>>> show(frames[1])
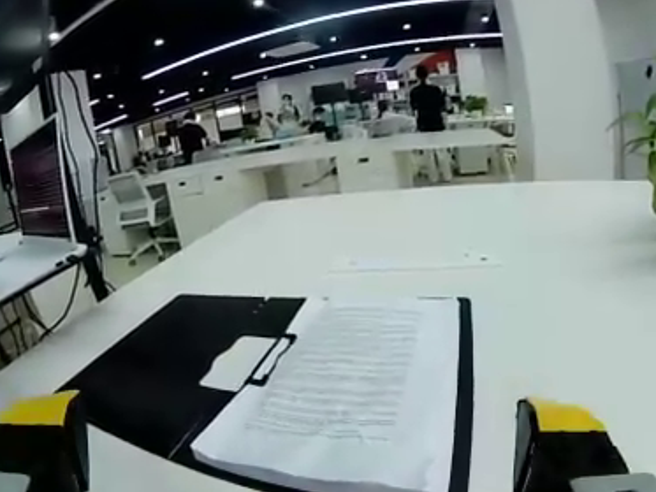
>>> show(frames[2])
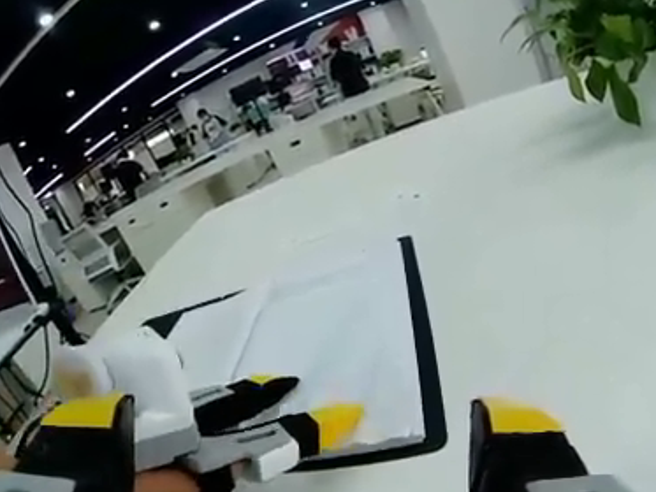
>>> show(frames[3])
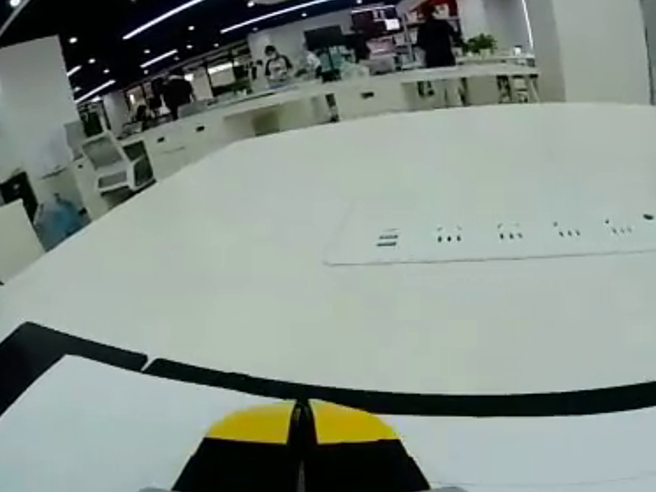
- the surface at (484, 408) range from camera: 11.8 centimeters.
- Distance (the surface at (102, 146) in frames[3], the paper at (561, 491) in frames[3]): 334.8 centimeters.
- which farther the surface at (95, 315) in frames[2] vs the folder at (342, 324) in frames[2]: The surface at (95, 315) in frames[2].
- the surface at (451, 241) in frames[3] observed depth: 23.3 centimeters.
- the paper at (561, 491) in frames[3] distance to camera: 7.2 centimeters.
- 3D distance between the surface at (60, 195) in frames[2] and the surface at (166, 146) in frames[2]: 201.1 centimeters.
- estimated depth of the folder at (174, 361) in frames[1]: 43.5 centimeters.
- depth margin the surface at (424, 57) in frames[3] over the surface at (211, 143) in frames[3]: 139.1 centimeters.
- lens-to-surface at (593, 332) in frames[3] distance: 13.3 centimeters.
